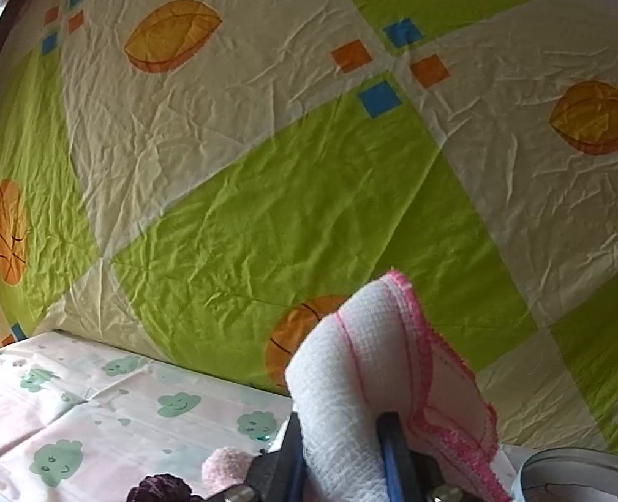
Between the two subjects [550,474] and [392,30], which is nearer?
[550,474]

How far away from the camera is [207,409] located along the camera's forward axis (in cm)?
39.4

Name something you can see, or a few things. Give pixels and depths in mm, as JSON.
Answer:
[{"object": "round metal tray", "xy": [587, 463], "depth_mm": 274}]

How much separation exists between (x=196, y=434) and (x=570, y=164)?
524 mm

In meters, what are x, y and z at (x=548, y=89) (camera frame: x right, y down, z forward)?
(0.286, -0.221, 0.370)

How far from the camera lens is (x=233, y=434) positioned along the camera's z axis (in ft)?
1.146

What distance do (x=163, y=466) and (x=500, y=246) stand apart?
41.1cm

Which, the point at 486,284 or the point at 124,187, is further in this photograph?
the point at 124,187

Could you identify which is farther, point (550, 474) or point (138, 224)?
point (138, 224)

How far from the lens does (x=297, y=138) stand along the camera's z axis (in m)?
0.411

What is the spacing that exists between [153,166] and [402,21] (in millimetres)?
350

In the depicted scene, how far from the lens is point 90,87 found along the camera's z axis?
45.1 centimetres

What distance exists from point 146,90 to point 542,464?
64.3cm

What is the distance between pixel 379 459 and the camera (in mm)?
86

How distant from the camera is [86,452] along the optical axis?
0.254 m

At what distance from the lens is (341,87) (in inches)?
15.89

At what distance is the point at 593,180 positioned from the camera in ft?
1.197

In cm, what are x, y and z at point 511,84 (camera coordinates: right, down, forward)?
(23.3, -21.7, 37.8)
